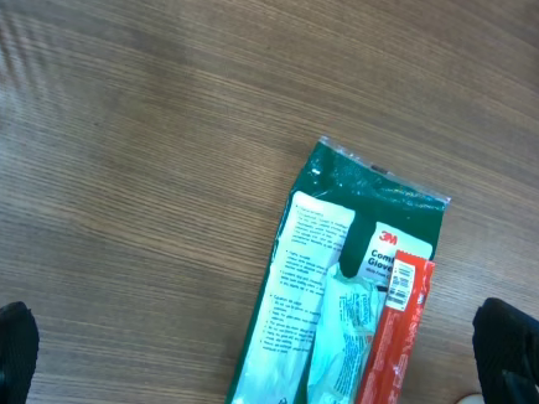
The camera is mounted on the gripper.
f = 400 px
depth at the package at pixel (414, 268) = 32.3 cm.
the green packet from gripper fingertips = 23.3 cm.
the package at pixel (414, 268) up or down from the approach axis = Down.
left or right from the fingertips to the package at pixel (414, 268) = Right.
